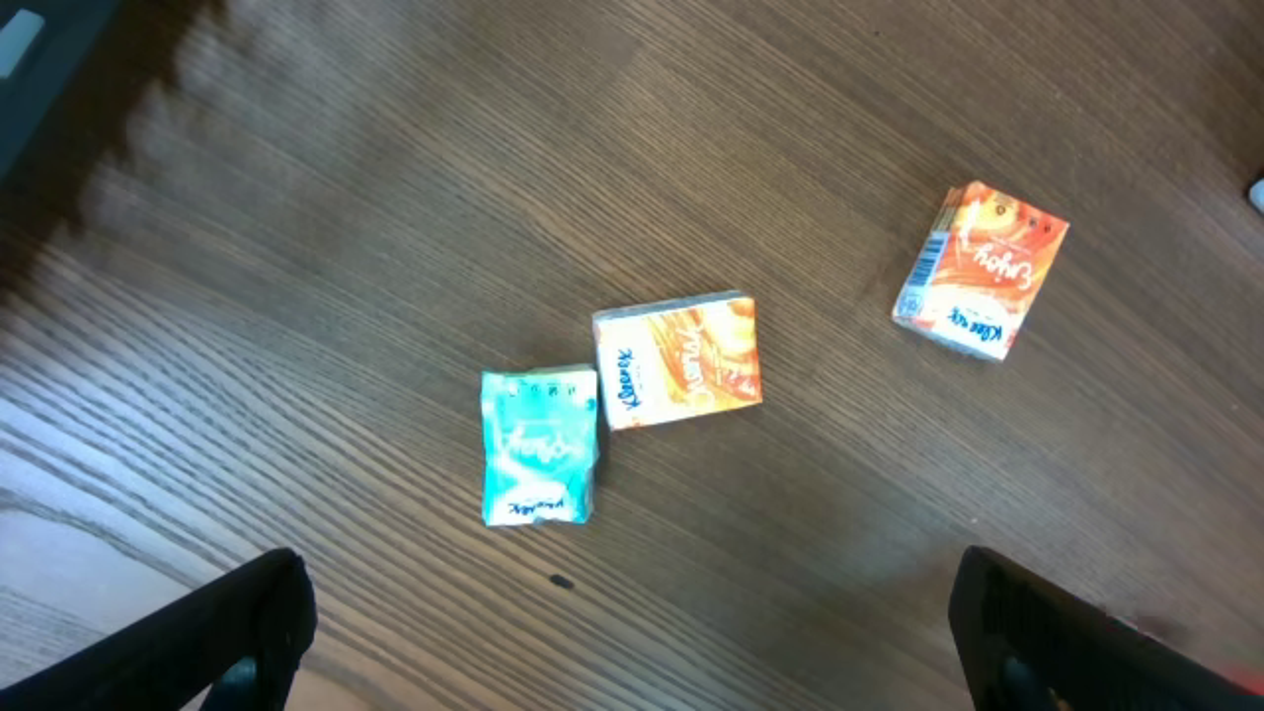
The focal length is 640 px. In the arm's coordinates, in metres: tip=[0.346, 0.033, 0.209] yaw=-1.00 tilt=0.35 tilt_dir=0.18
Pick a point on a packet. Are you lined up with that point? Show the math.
Packet: pixel (542, 401)
Where the gripper would land: (571, 376)
Error right in the picture ≈ -0.013 m
Error up in the picture ≈ -0.011 m
Picture right, in the arm's axes = (cos(yaw), sin(yaw)) = (cos(-1.00), sin(-1.00)) = (0.540, -0.841)
Picture up, in the arm's axes = (-sin(yaw), cos(yaw)) = (0.841, 0.540)
Move = error right × picture right + error up × picture up = -0.013 × (0.540, -0.841) + (-0.011) × (0.841, 0.540) = (-0.016, 0.005) m
Goal = tip + move = (0.346, 0.033) + (-0.016, 0.005) = (0.330, 0.038) m
Length of the move = √((-0.016)² + 0.005²) = 0.017 m
Lined up (within 0.02 m)? 0.017 < 0.02, so yes
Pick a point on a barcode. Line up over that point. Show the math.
Barcode: pixel (933, 249)
Where the gripper would land: (571, 376)
Error right in the picture ≈ 0.175 m
Error up in the picture ≈ 0.058 m
Picture right, in the arm's axes = (cos(yaw), sin(yaw)) = (cos(-1.00), sin(-1.00)) = (0.540, -0.841)
Picture up, in the arm's axes = (-sin(yaw), cos(yaw)) = (0.841, 0.540)
Move = error right × picture right + error up × picture up = 0.175 × (0.540, -0.841) + 0.058 × (0.841, 0.540) = (0.143, -0.116) m
Goal = tip + move = (0.346, 0.033) + (0.143, -0.116) = (0.489, -0.083) m
Length of the move = √(0.143² + (-0.116)²) = 0.184 m
Lined up already (within 0.02 m)? 0.184 ≥ 0.02, so no
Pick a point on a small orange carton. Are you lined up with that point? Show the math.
Small orange carton: pixel (984, 259)
Where the gripper would land: (571, 376)
Error right in the picture ≈ 0.192 m
Error up in the picture ≈ 0.054 m
Picture right, in the arm's axes = (cos(yaw), sin(yaw)) = (cos(-1.00), sin(-1.00)) = (0.540, -0.841)
Picture up, in the arm's axes = (-sin(yaw), cos(yaw)) = (0.841, 0.540)
Move = error right × picture right + error up × picture up = 0.192 × (0.540, -0.841) + 0.054 × (0.841, 0.540) = (0.149, -0.132) m
Goal = tip + move = (0.346, 0.033) + (0.149, -0.132) = (0.495, -0.099) m
Length of the move = √(0.149² + (-0.132)²) = 0.199 m
Lined up (within 0.02 m)? 0.199 ≥ 0.02, so no
